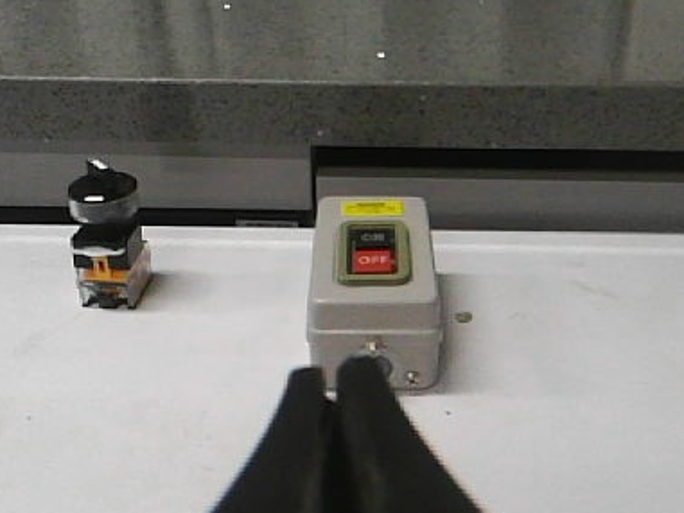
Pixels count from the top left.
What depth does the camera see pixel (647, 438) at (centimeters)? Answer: The depth is 38.0 centimeters.
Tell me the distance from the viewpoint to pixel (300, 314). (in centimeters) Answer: About 46.1 centimeters.
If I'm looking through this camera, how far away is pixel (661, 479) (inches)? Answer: Around 14.2 inches.
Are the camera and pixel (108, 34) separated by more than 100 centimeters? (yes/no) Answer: No.
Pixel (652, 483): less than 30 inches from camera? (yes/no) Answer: Yes.
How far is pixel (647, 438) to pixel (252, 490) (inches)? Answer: approx 13.0 inches
